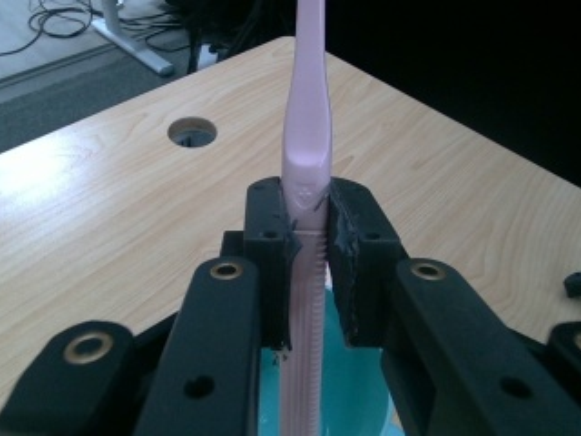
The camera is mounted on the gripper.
Find the real distance, not the image one, between the point at x=167, y=69 and the point at x=186, y=189. -> distance from the point at x=167, y=69 to the point at x=186, y=189 is roughly 4.3 ft
Which is at less depth: the point at x=167, y=69 or the point at x=362, y=289? -> Depth-wise, of the point at x=167, y=69 and the point at x=362, y=289, the nearer is the point at x=362, y=289.
Tell me if the point at x=22, y=17 is beyond 4 ft from the camera. Write 1 for yes and 0 for no. -> 1
What depth would a depth sensor at the camera report for the point at x=69, y=60? -> From where the picture was taken, the point at x=69, y=60 is about 4.8 ft away.
what depth is the point at x=516, y=128 at -> From the lens, the point at x=516, y=128 is about 2.1 ft away.
Could you estimate how far the point at x=169, y=51 is from the camera? -> The picture puts the point at x=169, y=51 at a depth of 5.3 ft.
i need the depth for the point at x=186, y=189 -> In camera coordinates, the point at x=186, y=189 has a depth of 1.1 ft.
